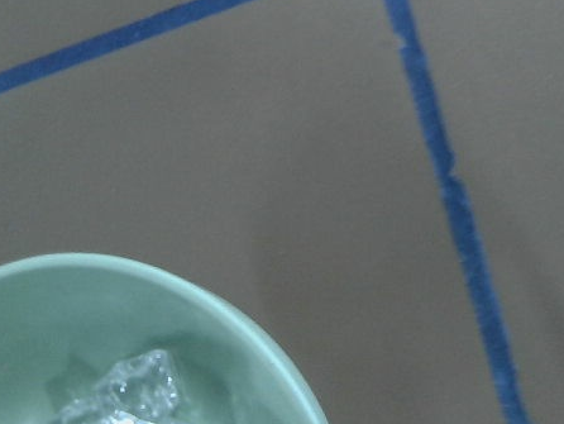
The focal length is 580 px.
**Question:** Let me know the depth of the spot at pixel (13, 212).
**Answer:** 28.0cm

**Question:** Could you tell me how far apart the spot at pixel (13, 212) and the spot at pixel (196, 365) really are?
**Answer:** 13.6cm

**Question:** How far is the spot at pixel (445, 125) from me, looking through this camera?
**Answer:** 23.8cm

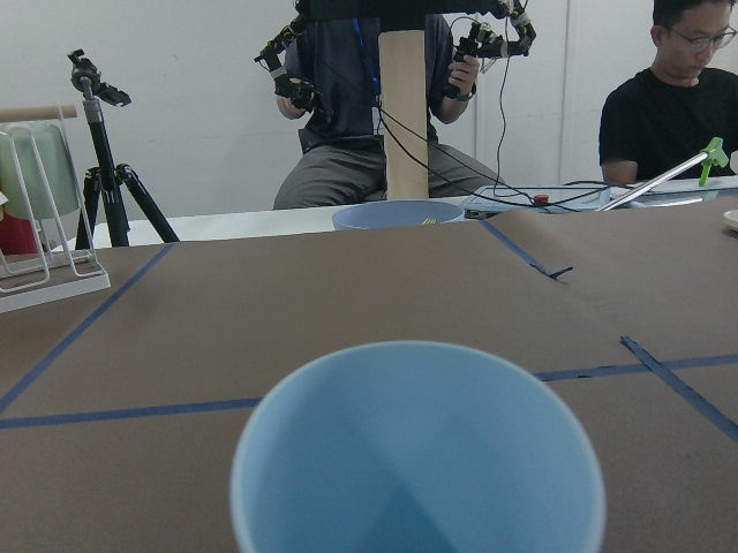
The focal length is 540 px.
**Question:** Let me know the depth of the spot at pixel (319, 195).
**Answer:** 145.2cm

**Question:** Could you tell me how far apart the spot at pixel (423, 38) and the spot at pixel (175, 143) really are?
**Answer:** 161.0cm

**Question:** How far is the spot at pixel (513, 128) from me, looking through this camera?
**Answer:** 255.3cm

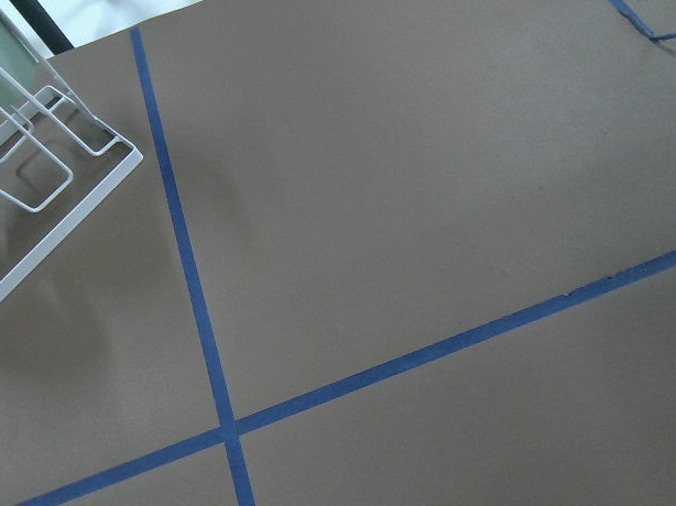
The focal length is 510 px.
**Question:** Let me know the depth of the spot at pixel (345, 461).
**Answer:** 31.3cm

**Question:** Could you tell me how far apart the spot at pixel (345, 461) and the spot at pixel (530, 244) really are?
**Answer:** 18.9cm

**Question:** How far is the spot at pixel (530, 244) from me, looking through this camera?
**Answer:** 35.3cm

